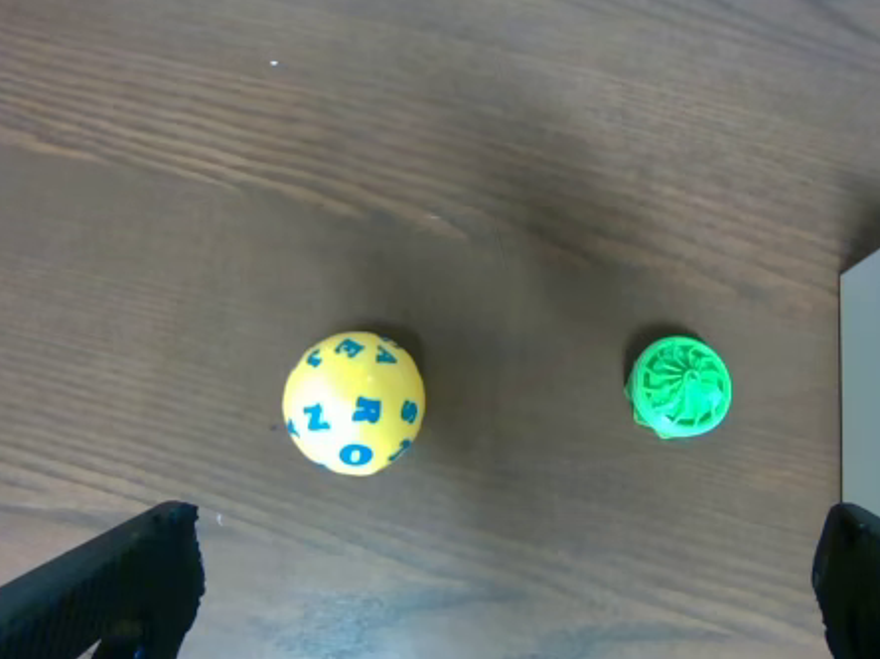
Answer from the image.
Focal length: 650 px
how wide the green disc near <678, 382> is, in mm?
I'd say 51 millimetres.
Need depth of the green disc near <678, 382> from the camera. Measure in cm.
Looks like 33 centimetres.
